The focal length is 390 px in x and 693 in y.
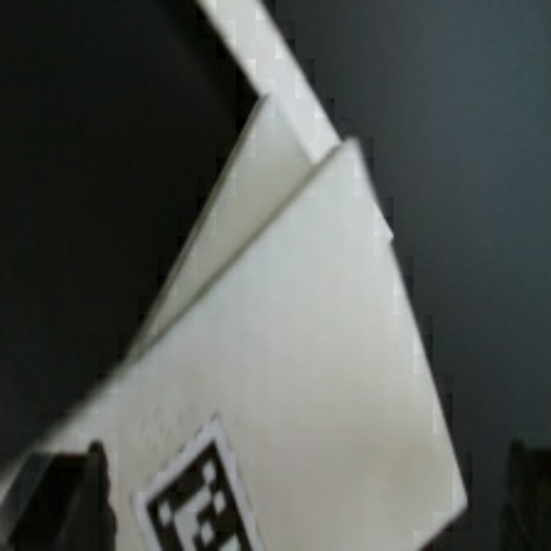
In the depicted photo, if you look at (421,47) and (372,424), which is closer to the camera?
(372,424)

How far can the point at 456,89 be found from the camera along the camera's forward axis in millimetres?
260

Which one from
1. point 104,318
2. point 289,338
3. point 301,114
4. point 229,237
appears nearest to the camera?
point 289,338

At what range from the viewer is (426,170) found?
264 mm

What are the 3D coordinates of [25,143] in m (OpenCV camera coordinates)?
(-0.156, -0.044, 0.240)

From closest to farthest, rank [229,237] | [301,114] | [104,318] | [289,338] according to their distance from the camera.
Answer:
[289,338] < [229,237] < [301,114] < [104,318]

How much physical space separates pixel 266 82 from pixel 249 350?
0.485ft

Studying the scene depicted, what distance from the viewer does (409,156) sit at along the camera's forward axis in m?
0.262

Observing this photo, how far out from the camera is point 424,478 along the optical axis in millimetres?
98

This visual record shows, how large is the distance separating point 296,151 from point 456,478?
0.068m

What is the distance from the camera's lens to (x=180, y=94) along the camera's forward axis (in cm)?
24.5

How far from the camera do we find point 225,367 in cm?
9.2

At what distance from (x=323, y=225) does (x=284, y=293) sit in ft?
0.042

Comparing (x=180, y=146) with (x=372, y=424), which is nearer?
(x=372, y=424)

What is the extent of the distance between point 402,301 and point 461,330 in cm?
21.4

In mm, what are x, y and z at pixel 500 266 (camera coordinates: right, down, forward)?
(157, -2, 277)

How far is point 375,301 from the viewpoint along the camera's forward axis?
92mm

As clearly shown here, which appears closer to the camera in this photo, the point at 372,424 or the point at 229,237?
the point at 372,424

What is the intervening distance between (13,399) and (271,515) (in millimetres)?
239

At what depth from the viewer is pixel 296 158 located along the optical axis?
12.0 cm

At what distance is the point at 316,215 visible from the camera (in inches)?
3.54

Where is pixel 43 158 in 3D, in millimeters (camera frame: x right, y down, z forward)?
(-147, -39, 242)

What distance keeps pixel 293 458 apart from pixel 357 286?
28mm
